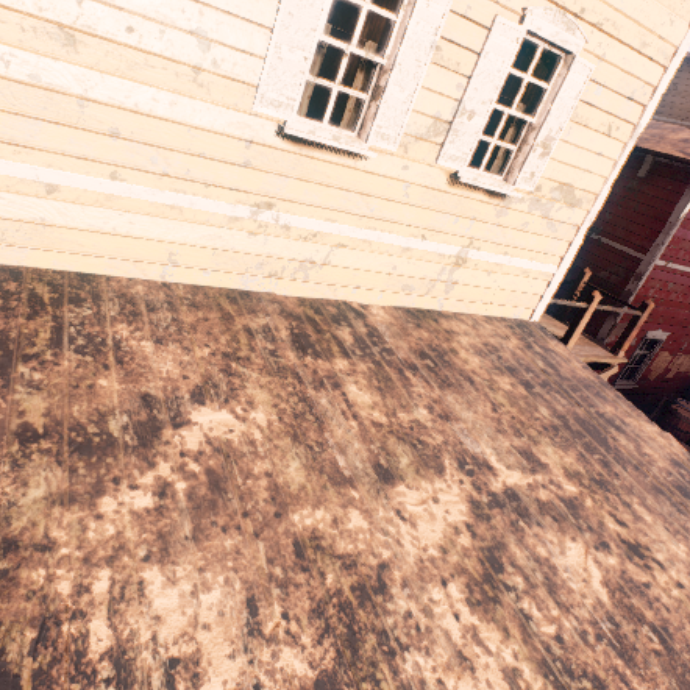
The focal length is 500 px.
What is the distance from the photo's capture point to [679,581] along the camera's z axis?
404 cm

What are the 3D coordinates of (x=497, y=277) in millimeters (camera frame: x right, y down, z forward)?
(1850, -885, 6387)

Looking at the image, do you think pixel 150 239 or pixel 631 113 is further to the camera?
pixel 631 113

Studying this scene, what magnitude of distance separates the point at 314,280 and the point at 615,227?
9.86 meters

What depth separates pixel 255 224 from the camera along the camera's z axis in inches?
174

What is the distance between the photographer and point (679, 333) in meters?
14.0

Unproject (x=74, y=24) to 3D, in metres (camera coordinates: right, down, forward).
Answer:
(-1.82, -2.15, 2.95)

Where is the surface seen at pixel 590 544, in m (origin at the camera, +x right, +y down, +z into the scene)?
(1.71, 1.38, 3.96)

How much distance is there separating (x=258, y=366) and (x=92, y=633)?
2118 mm

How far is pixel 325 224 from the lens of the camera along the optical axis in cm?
476

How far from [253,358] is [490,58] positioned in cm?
353

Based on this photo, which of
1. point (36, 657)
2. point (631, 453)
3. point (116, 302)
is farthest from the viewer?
point (631, 453)

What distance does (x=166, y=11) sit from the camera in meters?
3.16

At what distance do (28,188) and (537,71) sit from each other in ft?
22.6

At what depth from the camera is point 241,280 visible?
4.69m

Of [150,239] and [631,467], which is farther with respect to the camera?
[631,467]

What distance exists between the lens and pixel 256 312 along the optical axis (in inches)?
178

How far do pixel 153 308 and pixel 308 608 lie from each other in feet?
8.14

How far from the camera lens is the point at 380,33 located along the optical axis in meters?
10.1

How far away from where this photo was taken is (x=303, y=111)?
166 inches

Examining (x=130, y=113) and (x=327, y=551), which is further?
(x=130, y=113)

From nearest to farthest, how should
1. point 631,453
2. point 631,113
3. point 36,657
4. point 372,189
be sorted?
point 36,657 → point 372,189 → point 631,453 → point 631,113

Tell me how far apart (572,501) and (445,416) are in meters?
1.10
